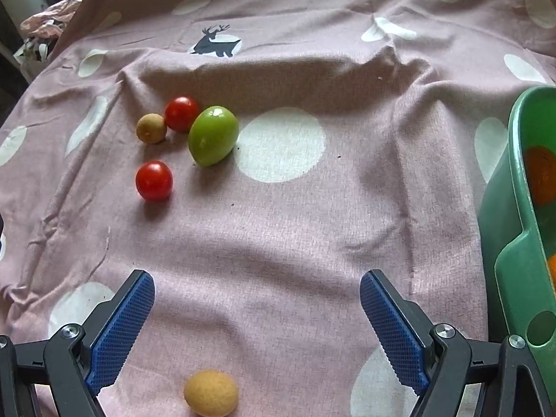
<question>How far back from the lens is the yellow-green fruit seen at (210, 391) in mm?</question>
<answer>109 millimetres</answer>
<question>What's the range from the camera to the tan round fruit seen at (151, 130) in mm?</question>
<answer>219 millimetres</answer>
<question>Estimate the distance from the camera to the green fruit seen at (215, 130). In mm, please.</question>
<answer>193 millimetres</answer>
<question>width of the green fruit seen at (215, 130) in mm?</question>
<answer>41 millimetres</answer>
